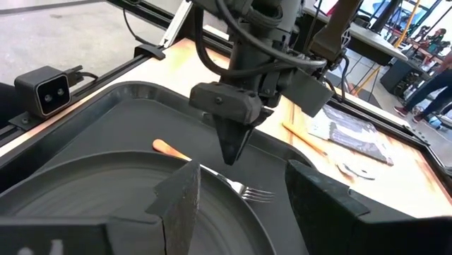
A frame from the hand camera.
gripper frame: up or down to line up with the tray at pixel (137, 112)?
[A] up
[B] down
B
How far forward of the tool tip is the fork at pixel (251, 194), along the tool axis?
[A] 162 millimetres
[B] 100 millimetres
A
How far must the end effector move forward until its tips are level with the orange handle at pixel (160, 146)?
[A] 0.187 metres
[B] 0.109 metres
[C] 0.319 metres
A
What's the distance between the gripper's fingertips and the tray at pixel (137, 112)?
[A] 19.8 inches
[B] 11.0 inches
B
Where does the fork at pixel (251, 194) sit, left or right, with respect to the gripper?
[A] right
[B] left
A
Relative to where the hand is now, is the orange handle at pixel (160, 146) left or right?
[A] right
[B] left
B
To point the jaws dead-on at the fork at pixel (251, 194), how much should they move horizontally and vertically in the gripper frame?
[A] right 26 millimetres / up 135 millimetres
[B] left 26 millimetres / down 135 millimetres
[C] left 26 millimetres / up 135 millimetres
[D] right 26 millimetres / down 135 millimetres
D
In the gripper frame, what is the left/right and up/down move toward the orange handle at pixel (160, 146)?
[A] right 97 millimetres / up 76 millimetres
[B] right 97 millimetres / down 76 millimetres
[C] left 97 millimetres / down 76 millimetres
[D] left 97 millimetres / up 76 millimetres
C
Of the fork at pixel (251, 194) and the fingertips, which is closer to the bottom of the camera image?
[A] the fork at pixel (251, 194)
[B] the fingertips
A
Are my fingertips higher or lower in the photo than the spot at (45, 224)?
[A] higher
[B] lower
A
